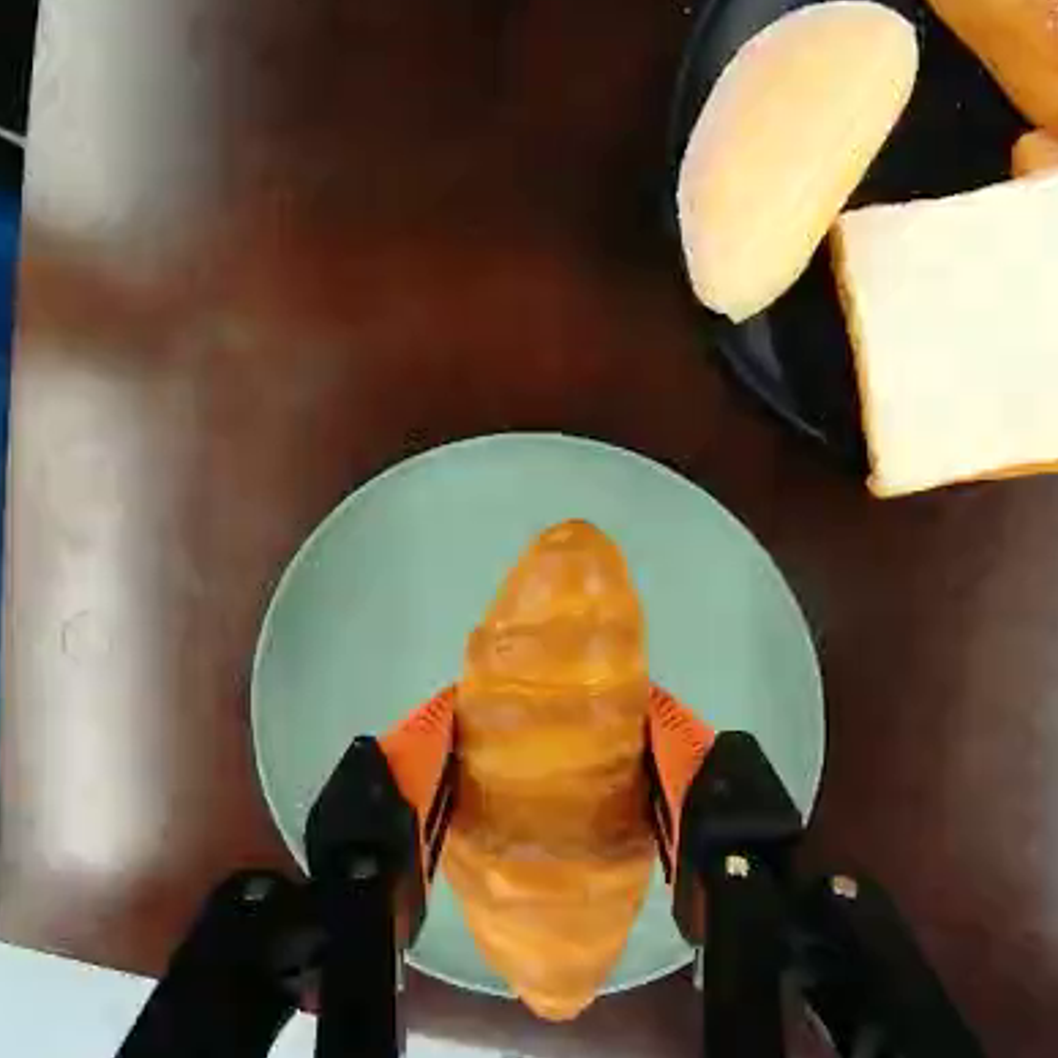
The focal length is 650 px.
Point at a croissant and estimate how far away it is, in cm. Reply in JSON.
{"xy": [560, 639], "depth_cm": 16.3}
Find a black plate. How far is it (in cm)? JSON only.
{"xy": [786, 374], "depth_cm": 27.6}
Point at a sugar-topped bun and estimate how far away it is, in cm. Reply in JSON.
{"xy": [1051, 20], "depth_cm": 20.8}
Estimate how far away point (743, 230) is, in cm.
23.2
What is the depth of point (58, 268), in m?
0.32
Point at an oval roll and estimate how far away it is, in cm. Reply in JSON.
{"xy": [797, 154], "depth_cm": 22.2}
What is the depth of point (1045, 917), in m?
0.29
